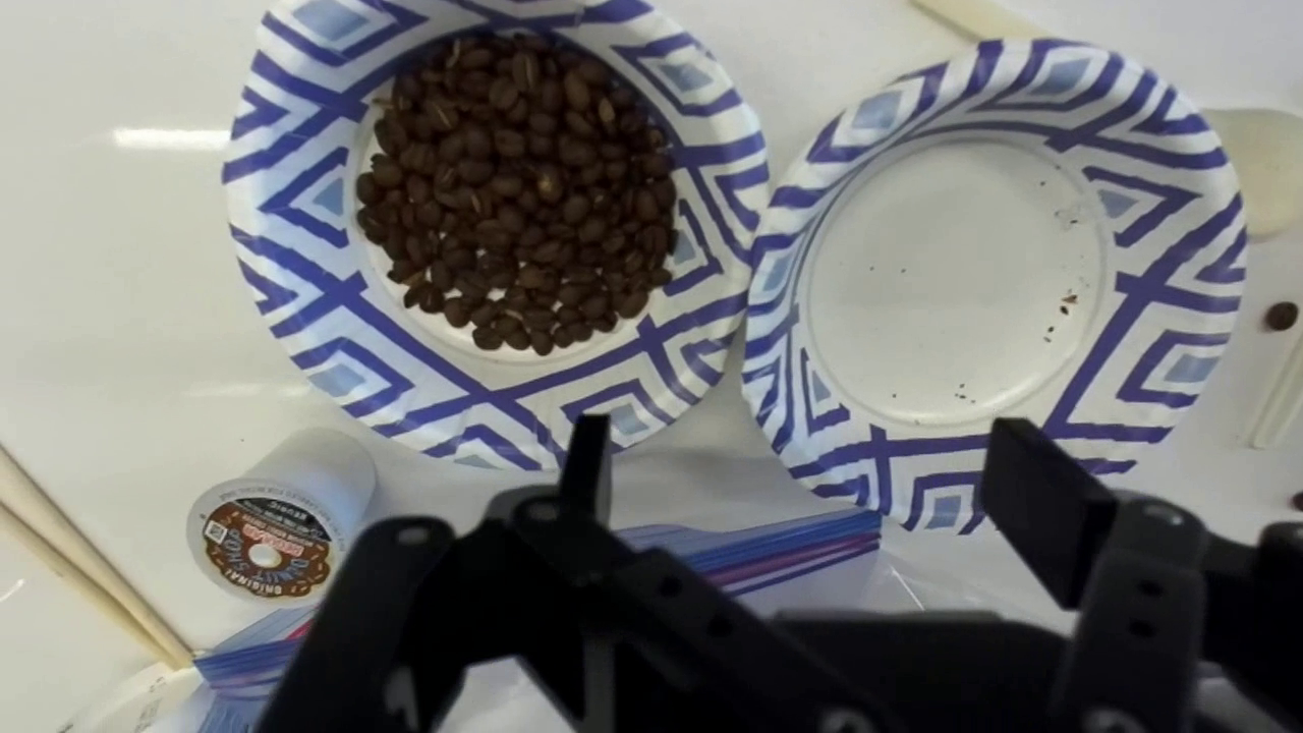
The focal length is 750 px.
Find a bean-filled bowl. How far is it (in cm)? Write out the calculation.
Location: (495, 171)
Opposite edges: (232, 234), (751, 234)
Size in the image = 751 - 232 = 519 px
Real size ≈ 14.2 cm
Depth = focal length * real size / size in the image = 750 * 14.2 / 519 = 20.5 cm
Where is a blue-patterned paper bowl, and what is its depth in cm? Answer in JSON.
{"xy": [482, 408], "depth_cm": 24.0}
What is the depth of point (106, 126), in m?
0.226
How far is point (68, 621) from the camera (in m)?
0.299
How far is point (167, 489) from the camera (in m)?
0.277
